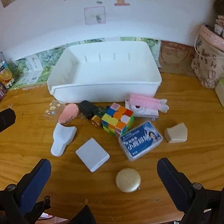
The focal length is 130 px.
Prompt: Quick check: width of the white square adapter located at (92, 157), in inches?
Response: 2.1 inches

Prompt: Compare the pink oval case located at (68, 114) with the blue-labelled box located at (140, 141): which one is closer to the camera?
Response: The blue-labelled box is closer to the camera.

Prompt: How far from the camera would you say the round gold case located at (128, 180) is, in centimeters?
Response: Maybe 24.6 centimeters.

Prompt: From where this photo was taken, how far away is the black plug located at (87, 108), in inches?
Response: Roughly 13.4 inches from the viewpoint.

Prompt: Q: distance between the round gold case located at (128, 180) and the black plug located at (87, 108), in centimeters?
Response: Looks like 20.7 centimeters.

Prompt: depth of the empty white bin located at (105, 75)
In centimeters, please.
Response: Close to 44.0 centimeters.

